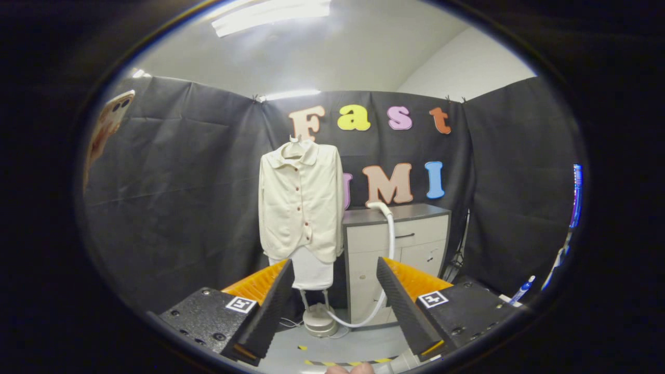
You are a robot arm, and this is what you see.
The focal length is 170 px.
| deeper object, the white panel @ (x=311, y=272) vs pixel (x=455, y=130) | pixel (x=455, y=130) |
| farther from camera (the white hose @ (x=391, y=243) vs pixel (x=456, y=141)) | pixel (x=456, y=141) |
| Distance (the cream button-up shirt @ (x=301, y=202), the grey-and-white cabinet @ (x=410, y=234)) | 51.9 centimetres |
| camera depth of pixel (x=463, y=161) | 104.6 centimetres |
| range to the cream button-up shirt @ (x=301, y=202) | 75.2 centimetres |
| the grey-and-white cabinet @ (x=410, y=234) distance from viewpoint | 69.7 centimetres |
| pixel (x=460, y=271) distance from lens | 114.1 centimetres |
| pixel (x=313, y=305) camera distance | 95.3 centimetres |
